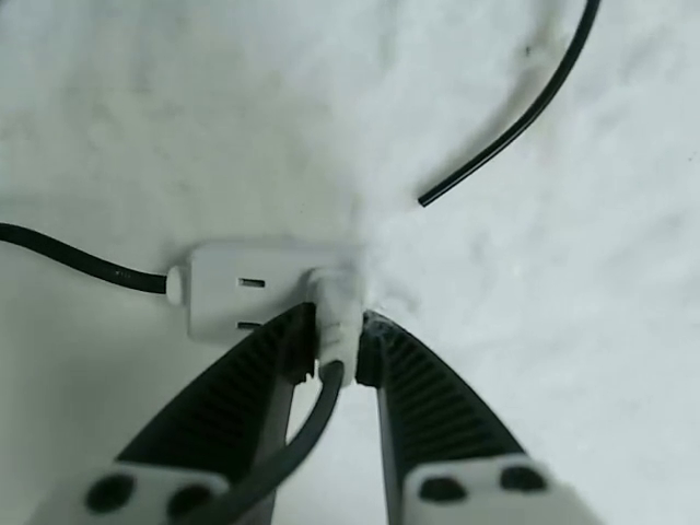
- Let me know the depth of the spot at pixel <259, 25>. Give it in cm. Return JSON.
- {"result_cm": 13.3}
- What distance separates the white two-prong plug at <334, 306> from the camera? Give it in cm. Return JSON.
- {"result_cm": 12.7}
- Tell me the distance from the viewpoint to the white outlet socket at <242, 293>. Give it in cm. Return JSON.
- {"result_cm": 14.4}
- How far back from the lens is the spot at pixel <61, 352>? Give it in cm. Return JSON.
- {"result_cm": 15.6}
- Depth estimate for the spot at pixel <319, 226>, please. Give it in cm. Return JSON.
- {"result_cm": 14.3}
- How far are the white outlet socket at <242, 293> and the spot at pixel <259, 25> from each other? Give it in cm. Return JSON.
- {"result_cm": 7.4}
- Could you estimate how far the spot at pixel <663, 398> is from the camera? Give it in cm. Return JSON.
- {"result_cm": 14.5}
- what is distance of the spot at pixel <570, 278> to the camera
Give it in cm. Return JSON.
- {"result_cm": 14.0}
